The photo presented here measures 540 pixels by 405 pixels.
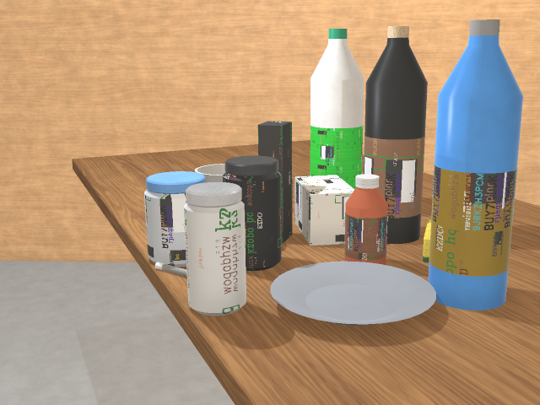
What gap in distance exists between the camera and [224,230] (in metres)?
0.664

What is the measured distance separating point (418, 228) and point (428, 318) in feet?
0.935

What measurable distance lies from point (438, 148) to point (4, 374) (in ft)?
6.887

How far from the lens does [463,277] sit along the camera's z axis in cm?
69.2

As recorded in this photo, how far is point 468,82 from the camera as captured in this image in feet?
2.141

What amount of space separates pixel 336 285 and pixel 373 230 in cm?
9.4

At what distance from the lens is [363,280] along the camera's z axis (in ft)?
2.528

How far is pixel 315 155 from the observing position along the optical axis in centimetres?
104.7

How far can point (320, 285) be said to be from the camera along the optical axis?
2.495 feet

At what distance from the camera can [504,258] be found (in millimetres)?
694

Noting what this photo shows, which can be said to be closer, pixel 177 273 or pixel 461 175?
pixel 461 175

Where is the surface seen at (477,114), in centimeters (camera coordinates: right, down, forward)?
(21.4, -9.1, 64.7)

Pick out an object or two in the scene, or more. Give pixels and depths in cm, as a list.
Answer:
- bottle (366, 222): 80.5 cm
- plate (353, 293): 74.0 cm

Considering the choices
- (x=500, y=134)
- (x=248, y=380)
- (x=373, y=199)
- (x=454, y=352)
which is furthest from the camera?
(x=373, y=199)

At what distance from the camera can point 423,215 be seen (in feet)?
3.542

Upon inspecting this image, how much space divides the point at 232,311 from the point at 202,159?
0.964m

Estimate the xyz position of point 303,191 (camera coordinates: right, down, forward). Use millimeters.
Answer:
(51, -16, 959)
